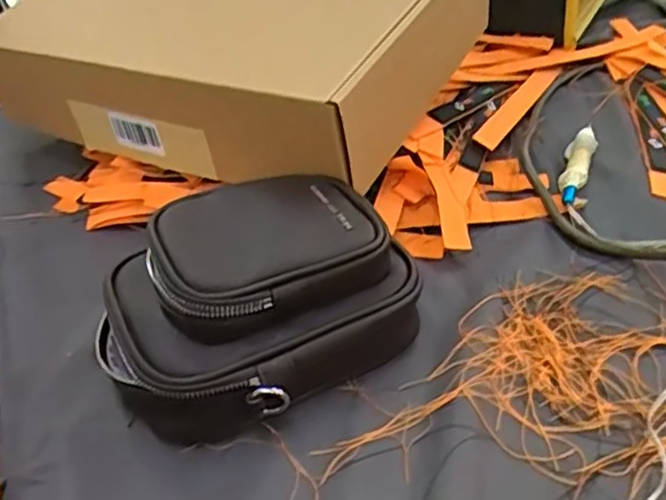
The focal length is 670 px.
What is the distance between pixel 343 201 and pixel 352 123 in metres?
0.054

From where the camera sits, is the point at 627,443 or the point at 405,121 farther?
the point at 405,121

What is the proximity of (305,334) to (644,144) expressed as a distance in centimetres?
36.6

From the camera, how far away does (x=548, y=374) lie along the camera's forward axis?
1.281ft

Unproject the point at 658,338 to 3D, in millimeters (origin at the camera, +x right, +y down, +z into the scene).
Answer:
(198, 54, 407)

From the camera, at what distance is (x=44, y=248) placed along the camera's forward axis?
0.523 meters

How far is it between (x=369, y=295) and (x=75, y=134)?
0.320 meters

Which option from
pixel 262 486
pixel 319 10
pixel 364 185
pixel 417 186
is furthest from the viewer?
pixel 319 10

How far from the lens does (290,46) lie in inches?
33.13

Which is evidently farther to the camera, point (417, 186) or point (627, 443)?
point (417, 186)

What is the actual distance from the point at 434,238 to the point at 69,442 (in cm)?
27.4

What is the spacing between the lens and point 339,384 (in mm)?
394

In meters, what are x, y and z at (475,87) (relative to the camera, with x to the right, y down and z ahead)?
(0.131, -0.150, 0.614)

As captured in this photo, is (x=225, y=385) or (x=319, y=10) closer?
(x=225, y=385)

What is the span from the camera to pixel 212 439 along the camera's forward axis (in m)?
0.371

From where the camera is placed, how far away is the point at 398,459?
354 millimetres

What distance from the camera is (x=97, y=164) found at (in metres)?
0.571

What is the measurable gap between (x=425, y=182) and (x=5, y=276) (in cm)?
31.9

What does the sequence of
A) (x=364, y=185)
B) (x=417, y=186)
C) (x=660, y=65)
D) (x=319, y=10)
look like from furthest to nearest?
1. (x=319, y=10)
2. (x=660, y=65)
3. (x=417, y=186)
4. (x=364, y=185)

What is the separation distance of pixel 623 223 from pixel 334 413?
267mm

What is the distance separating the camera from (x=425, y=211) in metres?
0.500

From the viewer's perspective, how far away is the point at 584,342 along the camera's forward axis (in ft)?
1.335

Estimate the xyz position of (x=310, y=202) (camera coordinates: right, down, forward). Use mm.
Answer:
(-14, -29, 409)
